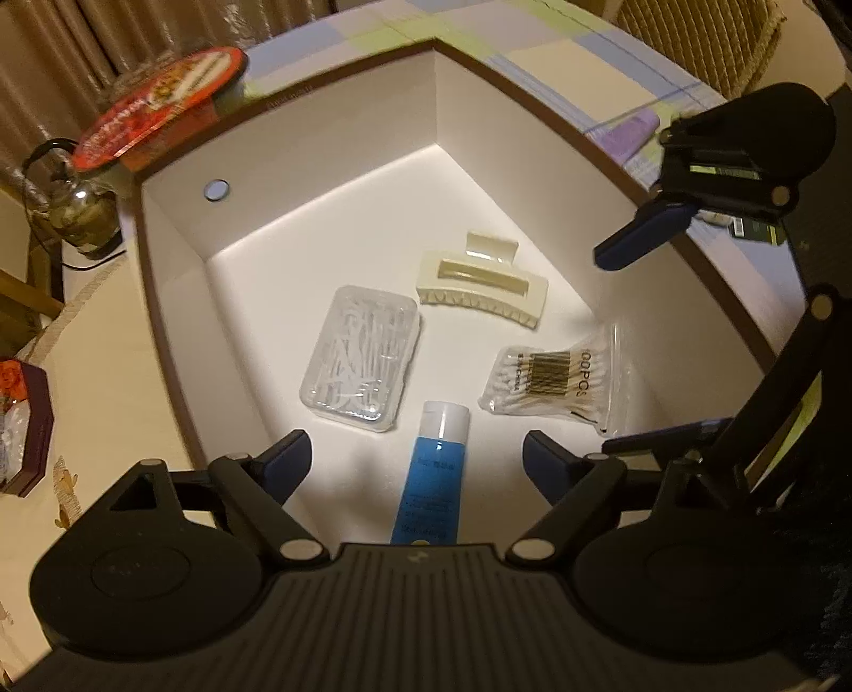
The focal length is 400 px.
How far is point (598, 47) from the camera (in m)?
0.427
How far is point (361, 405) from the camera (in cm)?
23.0
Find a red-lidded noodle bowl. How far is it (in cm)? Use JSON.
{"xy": [159, 107], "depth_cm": 26.4}
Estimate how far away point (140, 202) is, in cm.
19.5
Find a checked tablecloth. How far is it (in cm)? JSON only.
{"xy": [586, 58], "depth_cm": 41.0}
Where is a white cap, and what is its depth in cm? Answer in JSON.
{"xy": [445, 422], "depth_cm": 22.1}
